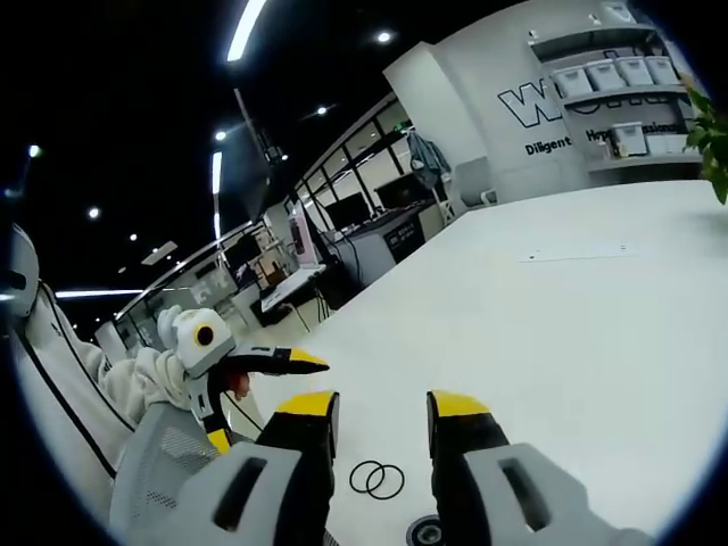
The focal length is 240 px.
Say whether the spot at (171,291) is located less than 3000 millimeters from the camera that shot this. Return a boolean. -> False
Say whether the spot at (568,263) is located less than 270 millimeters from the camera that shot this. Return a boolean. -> False
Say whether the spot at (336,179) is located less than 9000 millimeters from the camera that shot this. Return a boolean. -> True
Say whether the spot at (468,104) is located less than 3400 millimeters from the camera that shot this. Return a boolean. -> True
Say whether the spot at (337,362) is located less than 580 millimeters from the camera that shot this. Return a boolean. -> True
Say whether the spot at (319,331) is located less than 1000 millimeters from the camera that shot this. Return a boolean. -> True
